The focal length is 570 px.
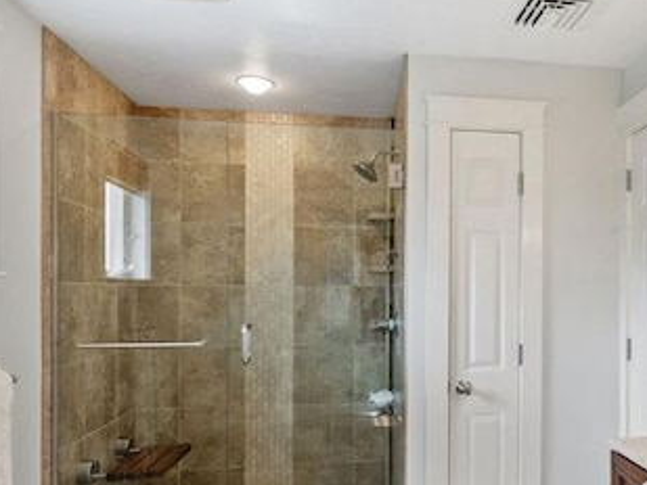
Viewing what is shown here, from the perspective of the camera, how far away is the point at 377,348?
2980mm

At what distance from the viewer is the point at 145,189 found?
3227 mm

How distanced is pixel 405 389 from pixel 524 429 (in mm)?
577

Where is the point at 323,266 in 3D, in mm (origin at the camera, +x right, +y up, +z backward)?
(27, -145, -3203)

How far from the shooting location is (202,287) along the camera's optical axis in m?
3.16

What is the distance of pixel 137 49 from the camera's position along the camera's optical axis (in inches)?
114

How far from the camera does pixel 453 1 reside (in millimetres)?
2156

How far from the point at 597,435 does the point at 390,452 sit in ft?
3.44

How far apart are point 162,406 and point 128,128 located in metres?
1.44

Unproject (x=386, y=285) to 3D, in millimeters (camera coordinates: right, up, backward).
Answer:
(348, -234, -3004)

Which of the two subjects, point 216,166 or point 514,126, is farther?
point 216,166

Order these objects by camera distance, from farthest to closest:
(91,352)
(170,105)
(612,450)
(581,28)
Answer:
(170,105)
(91,352)
(581,28)
(612,450)

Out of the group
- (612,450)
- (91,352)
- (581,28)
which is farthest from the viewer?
(91,352)

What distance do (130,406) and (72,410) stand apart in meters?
0.43

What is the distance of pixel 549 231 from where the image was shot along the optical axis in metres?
2.49

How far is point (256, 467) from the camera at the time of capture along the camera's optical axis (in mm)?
3180

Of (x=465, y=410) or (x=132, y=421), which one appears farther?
(x=132, y=421)

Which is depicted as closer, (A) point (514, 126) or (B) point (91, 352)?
(A) point (514, 126)

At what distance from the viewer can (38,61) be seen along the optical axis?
272 centimetres

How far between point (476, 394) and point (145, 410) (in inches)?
71.2

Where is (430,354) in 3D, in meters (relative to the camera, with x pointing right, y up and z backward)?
(0.48, -0.50, -2.43)

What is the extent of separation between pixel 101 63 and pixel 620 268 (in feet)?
8.61

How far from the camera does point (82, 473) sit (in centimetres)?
281
